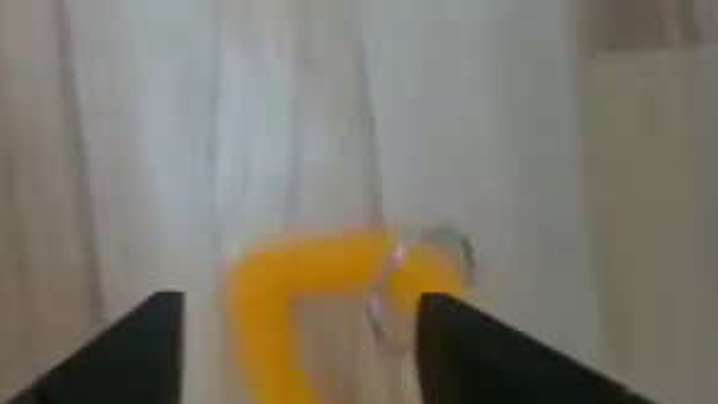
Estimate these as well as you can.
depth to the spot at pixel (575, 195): 17.2 centimetres.
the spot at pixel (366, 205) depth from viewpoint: 15.5 centimetres.
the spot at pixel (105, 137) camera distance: 13.7 centimetres.
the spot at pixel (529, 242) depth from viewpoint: 16.8 centimetres.
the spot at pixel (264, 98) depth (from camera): 14.8 centimetres.
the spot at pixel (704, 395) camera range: 18.2 centimetres.
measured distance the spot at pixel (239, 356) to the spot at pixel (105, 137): 4.7 centimetres.
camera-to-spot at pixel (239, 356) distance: 14.5 centimetres.
